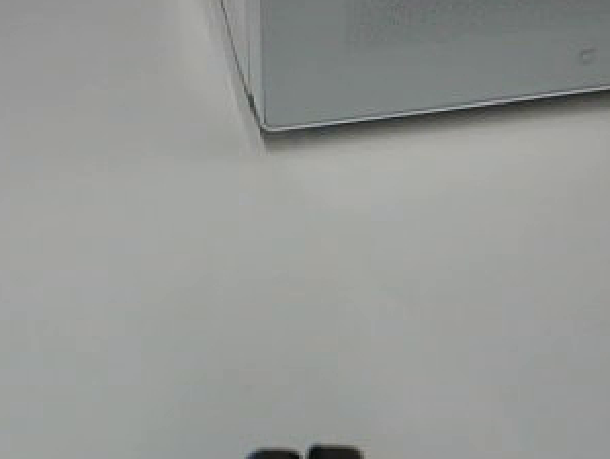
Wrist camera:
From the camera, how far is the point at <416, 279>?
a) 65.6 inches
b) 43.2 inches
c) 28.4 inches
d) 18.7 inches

d)

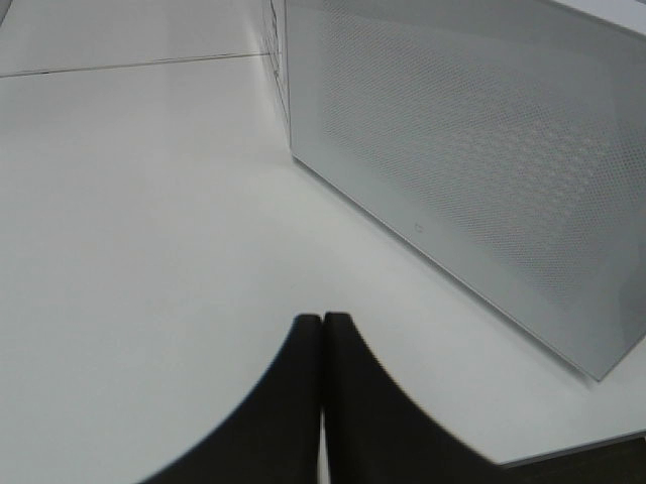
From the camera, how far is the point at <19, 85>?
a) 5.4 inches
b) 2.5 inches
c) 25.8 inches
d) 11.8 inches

c)

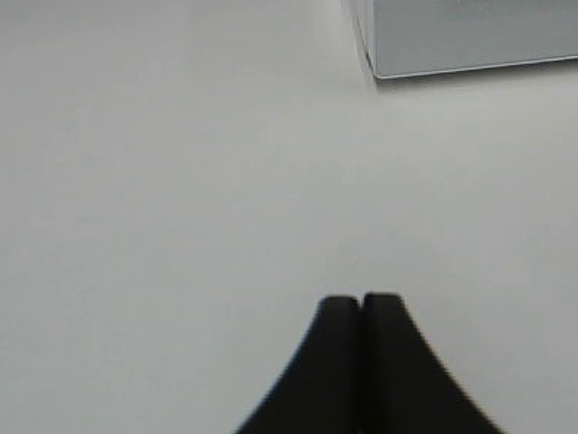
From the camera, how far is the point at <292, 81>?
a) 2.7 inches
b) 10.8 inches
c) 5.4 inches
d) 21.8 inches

d)

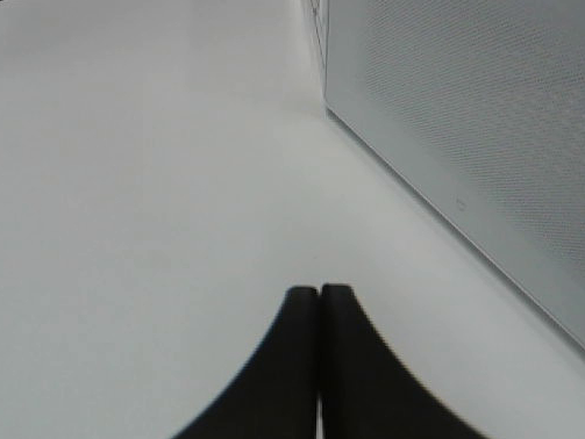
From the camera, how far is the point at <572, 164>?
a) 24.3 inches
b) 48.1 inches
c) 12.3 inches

c)

